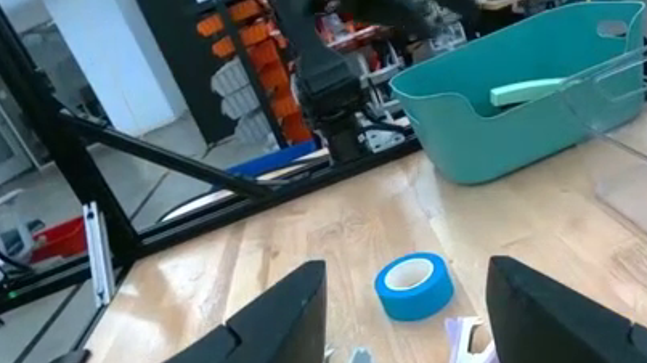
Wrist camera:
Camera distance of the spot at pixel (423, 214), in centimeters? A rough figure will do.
approximately 57 centimeters
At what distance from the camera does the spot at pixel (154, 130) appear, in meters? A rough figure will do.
approximately 5.52 meters
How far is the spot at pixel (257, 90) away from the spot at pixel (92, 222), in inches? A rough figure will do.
approximately 86 inches
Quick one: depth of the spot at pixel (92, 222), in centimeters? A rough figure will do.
approximately 75 centimeters
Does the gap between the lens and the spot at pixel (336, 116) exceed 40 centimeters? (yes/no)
yes
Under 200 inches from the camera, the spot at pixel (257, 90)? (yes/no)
yes
